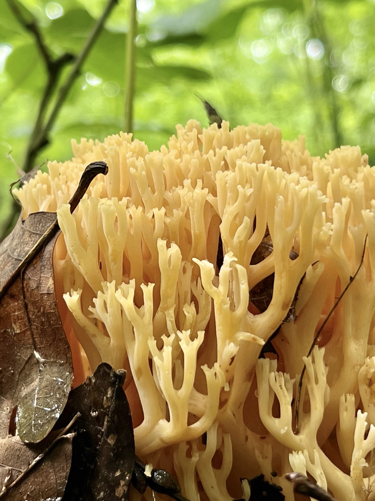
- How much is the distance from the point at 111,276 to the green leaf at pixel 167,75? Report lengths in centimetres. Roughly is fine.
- Somewhere around 31 centimetres.
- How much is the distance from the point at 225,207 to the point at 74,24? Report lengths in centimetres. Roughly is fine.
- Somewhere around 32 centimetres.
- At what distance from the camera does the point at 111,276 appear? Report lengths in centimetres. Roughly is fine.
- 36 centimetres or so.
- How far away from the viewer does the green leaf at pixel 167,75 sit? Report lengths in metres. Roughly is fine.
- 0.61 metres, roughly.
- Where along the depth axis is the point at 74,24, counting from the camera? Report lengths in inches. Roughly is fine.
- Close to 23 inches.
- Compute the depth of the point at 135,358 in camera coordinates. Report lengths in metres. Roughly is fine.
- Depth: 0.34 metres.
